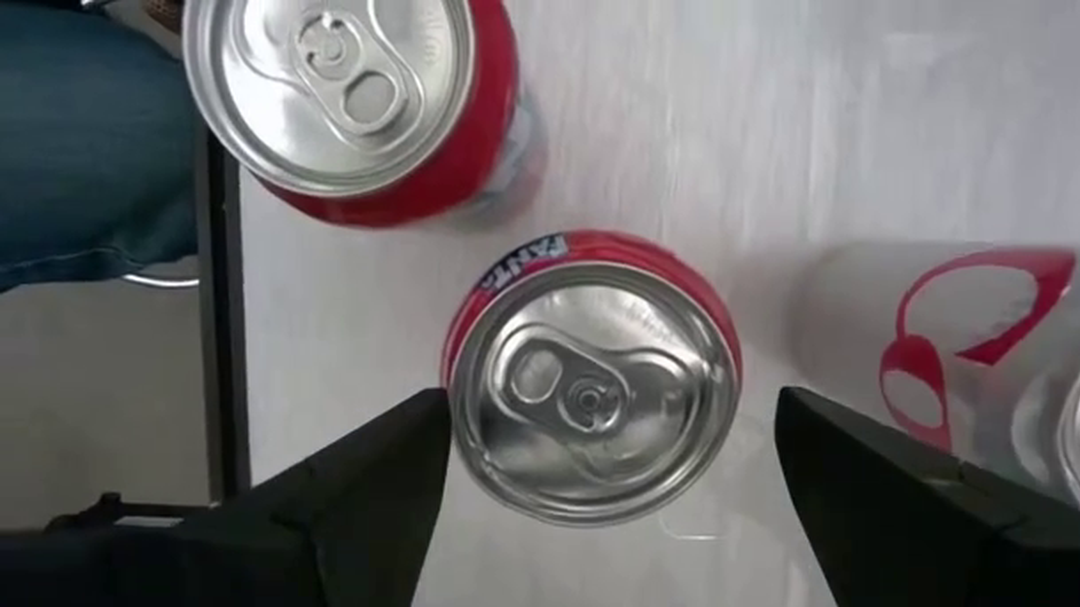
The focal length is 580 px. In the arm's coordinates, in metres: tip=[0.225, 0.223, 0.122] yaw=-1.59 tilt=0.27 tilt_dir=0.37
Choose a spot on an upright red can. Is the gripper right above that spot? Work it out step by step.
Upright red can: at (589, 394)
Going straight down, the gripper lands at: (618, 418)
Gap right in the picture ~ -0.006 m
Gap up in the picture ~ 0.005 m
Picture right, in the arm's axes = (cos(yaw), sin(yaw)) = (cos(-1.59), sin(-1.59)) = (-0.019, -1.000)
Picture up, in the arm's axes = (-sin(yaw), cos(yaw)) = (1.000, -0.019)
Move = gap right * picture right + gap up * picture up = -0.006 * (-0.019, -1.000) + 0.005 * (1.000, -0.019) = (0.005, 0.006) m
New position = tip + move = (0.225, 0.223) + (0.005, 0.006) = (0.230, 0.229) m
Distance to move = sqrt(0.005**2 + 0.006**2) = 0.008 m
Lined up (within 0.02 m)? 0.008 < 0.02, so yes
